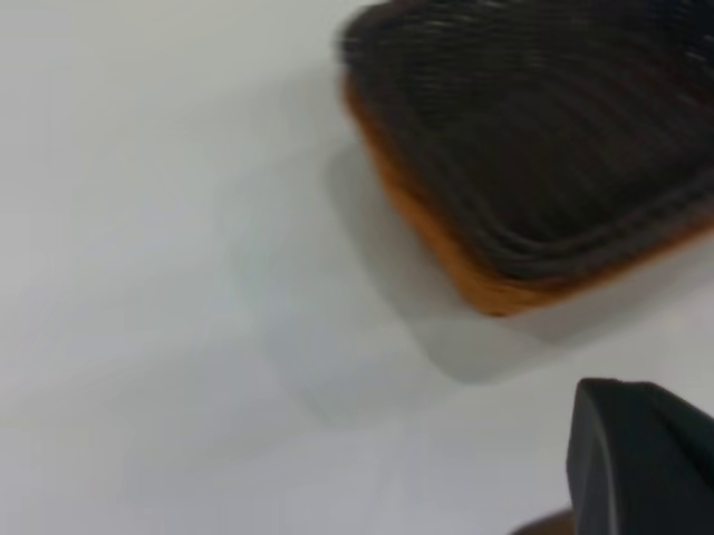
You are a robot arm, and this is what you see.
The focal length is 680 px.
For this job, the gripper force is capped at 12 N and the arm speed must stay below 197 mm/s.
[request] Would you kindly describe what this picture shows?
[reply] A blurry view of a dark brown, basket-like object with an orange-brown lower side on a pale surface, with a dark gripper part at the lower right.
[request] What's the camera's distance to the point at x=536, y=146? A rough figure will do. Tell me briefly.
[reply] Looks like 47 centimeters.
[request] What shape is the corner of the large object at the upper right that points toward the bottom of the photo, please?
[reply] Rounded
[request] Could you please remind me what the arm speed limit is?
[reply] 197 mm/s
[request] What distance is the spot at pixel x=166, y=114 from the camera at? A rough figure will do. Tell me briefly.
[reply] Estimated at 50 centimeters.
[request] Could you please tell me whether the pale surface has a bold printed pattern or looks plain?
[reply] The pale surface looks plain, with only soft shadows and reflections on it.
